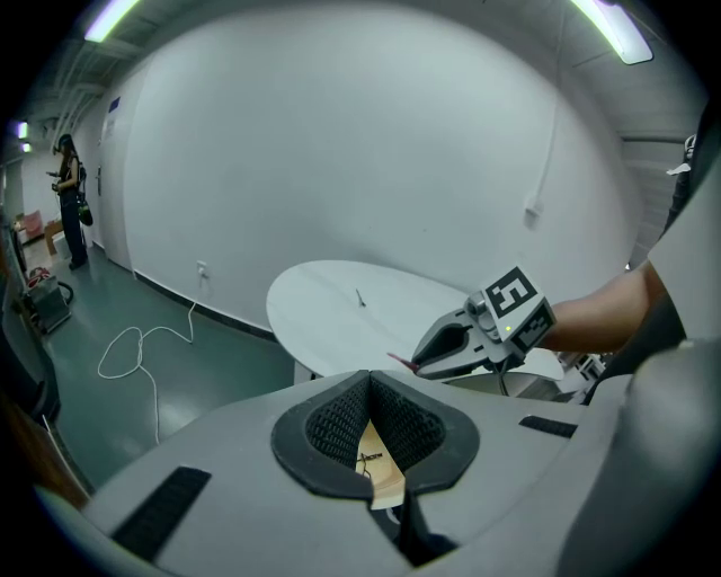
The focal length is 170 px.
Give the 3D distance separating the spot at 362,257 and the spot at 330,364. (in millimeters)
614
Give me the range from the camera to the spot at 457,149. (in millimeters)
574
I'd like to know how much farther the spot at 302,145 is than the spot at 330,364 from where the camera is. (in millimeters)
338
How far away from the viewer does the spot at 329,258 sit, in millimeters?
823
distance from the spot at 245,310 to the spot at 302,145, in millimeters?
1017
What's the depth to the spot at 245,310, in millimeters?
994
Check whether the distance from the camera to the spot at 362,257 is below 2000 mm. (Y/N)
Y
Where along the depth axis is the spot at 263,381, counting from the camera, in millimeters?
845
